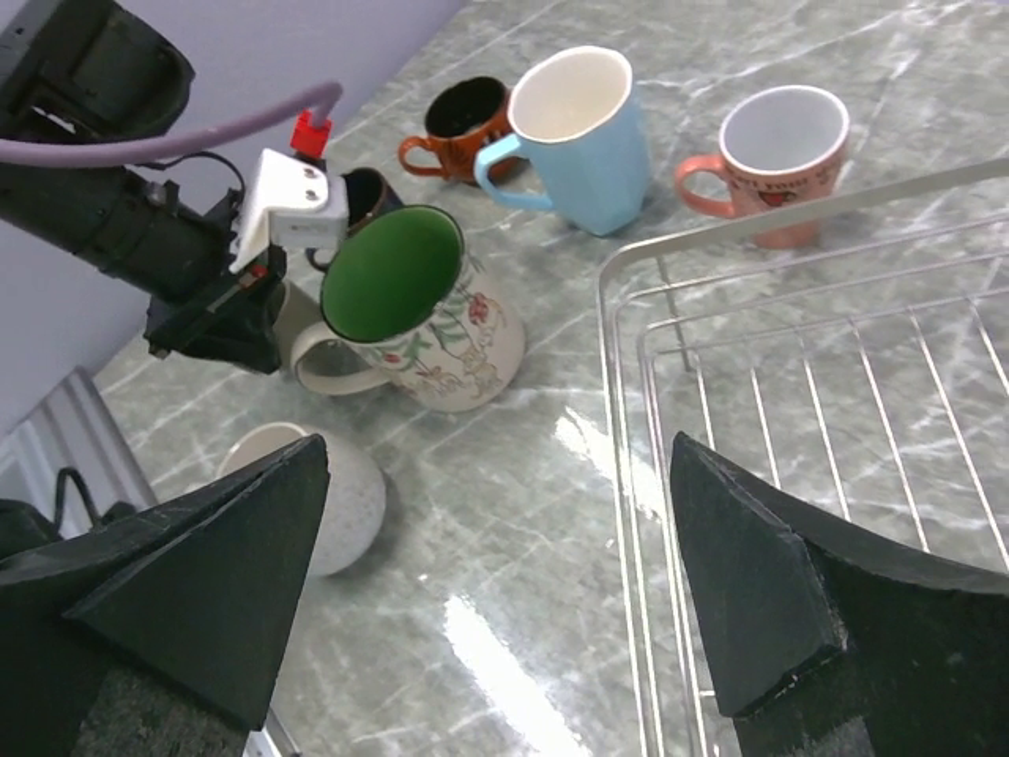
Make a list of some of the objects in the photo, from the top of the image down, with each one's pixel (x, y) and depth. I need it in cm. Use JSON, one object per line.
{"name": "light blue mug", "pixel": [576, 115], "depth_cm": 42.3}
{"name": "brown mug", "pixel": [470, 115], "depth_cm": 54.4}
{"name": "pink mug", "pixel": [781, 145], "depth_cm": 38.6}
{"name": "green floral mug", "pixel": [407, 294], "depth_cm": 44.4}
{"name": "white metal dish rack", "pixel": [848, 352], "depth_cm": 37.5}
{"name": "white cup", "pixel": [355, 503], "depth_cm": 38.6}

